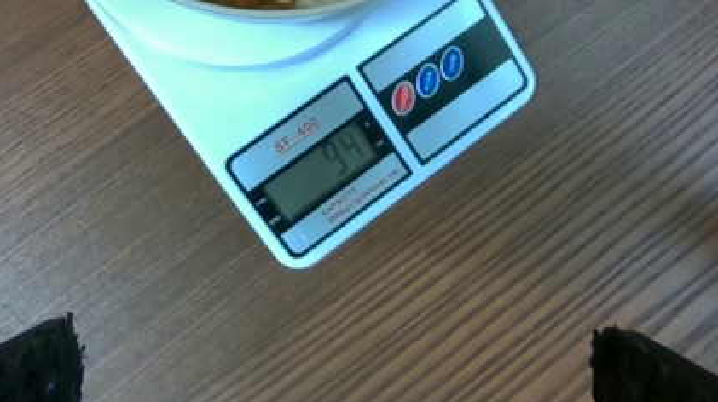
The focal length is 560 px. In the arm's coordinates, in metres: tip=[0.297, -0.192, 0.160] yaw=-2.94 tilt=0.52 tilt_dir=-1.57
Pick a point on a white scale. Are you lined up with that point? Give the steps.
White scale: at (328, 106)
Going straight down, the gripper lands at: (308, 248)
Gap right in the picture ≈ 0.007 m
Gap up in the picture ≈ 0.065 m
Picture right, in the arm's axes = (cos(yaw), sin(yaw)) = (cos(-2.94), sin(-2.94)) = (-0.980, -0.200)
Picture up, in the arm's axes = (-sin(yaw), cos(yaw)) = (0.200, -0.980)
Move = gap right * picture right + gap up * picture up = 0.007 * (-0.980, -0.200) + 0.065 * (0.200, -0.980) = (0.006, -0.065) m
Target = tip + move = (0.297, -0.192) + (0.006, -0.065) = (0.303, -0.257) m
Distance to move = sqrt(0.006^2 + (-0.065)^2) = 0.065 m
Lined up (within 0.02 m)? 0.065 >= 0.02, so no
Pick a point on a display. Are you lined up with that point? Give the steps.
Display: at (340, 157)
Going straight down, the gripper lands at: (308, 248)
Gap right in the picture ≈ 0.014 m
Gap up in the picture ≈ 0.042 m
Picture right, in the arm's axes = (cos(yaw), sin(yaw)) = (cos(-2.94), sin(-2.94)) = (-0.980, -0.200)
Picture up, in the arm's axes = (-sin(yaw), cos(yaw)) = (0.200, -0.980)
Move = gap right * picture right + gap up * picture up = 0.014 * (-0.980, -0.200) + 0.042 * (0.200, -0.980) = (-0.005, -0.044) m
Target = tip + move = (0.297, -0.192) + (-0.005, -0.044) = (0.292, -0.236) m
Distance to move = sqrt((-0.005)^2 + (-0.044)^2) = 0.044 m
Lined up (within 0.02 m)? 0.044 >= 0.02, so no
